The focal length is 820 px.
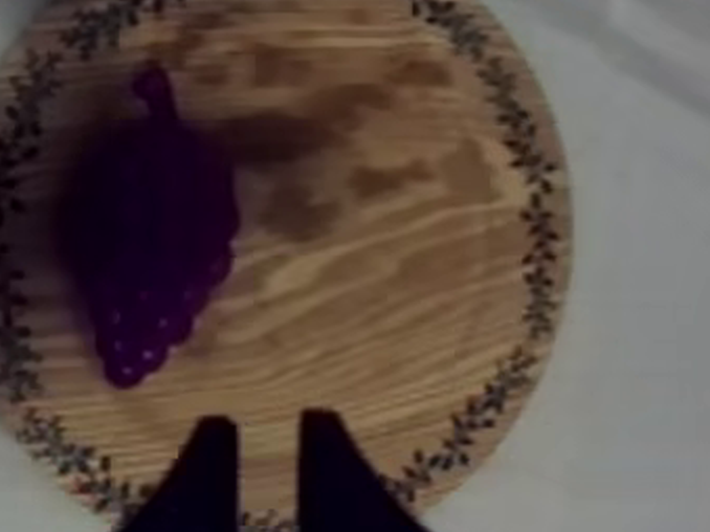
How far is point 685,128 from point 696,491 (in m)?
0.238

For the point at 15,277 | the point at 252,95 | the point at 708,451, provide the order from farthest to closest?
the point at 708,451 → the point at 252,95 → the point at 15,277

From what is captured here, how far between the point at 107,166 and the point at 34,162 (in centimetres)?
3.6

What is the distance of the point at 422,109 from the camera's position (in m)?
0.386

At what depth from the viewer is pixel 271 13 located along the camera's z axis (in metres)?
0.351

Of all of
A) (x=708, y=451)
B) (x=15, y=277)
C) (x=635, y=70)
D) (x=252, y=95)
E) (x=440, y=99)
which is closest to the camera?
(x=15, y=277)

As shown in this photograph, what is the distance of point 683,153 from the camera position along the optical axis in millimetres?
455

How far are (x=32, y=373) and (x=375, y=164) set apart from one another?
182mm

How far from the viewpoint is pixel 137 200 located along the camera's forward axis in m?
0.302

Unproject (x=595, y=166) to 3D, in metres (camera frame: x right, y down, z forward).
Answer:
(0.132, -0.054, 0.430)

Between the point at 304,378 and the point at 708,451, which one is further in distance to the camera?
the point at 708,451

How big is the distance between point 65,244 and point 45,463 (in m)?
0.096

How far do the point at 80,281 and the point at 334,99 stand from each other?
141 mm

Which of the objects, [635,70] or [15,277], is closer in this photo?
[15,277]

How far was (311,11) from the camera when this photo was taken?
0.357 m

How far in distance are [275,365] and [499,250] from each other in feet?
0.416

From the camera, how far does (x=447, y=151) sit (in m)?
0.393

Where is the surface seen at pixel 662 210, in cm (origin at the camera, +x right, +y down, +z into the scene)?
(18.1, -3.2, 45.4)

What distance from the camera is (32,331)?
32.1 cm

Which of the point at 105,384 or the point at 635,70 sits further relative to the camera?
the point at 635,70

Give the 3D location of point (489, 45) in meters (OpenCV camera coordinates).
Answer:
(0.067, -0.109, 0.390)

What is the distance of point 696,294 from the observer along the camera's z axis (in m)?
0.473

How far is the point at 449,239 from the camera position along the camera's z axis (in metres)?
0.399
